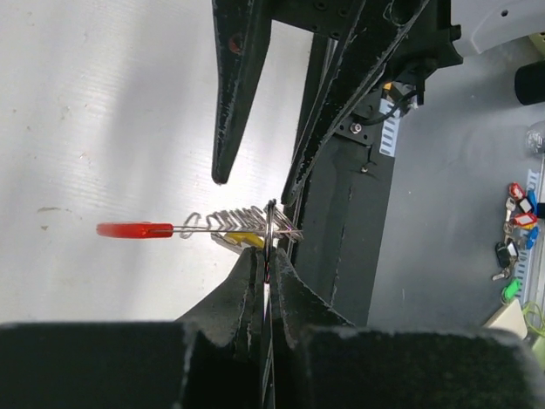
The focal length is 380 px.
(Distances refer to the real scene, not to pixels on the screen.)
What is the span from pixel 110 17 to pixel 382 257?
42.4 centimetres

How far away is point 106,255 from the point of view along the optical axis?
352 millimetres

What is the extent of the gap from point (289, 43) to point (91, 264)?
323 millimetres

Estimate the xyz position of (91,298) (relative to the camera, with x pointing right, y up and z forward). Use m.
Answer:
(-0.167, -0.087, 0.346)

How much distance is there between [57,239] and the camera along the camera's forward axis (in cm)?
33.2

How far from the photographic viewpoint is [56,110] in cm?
33.2

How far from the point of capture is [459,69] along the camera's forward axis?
59.3 centimetres

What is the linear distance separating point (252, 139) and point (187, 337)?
399mm

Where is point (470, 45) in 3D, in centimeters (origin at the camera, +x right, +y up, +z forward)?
(19.6, 15.7, 37.4)

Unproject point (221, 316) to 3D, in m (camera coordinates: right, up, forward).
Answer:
(-0.011, -0.024, 0.080)

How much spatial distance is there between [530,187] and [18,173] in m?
0.786

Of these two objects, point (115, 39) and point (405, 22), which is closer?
point (405, 22)

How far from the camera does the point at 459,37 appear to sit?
383mm

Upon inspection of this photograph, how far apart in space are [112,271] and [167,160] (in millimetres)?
120

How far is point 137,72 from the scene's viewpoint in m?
0.365

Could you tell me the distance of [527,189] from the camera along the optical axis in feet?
2.250

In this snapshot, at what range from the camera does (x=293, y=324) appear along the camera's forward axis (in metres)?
0.073

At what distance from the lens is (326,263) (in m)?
0.470

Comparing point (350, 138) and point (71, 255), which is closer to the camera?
point (71, 255)

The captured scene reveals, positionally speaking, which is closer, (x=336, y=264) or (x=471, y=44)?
(x=471, y=44)

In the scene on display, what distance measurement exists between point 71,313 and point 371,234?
0.361 meters

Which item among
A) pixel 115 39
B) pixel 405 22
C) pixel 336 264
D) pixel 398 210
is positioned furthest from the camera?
pixel 398 210

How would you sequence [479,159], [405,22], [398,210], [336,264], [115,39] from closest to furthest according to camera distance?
[405,22] < [115,39] < [336,264] < [398,210] < [479,159]
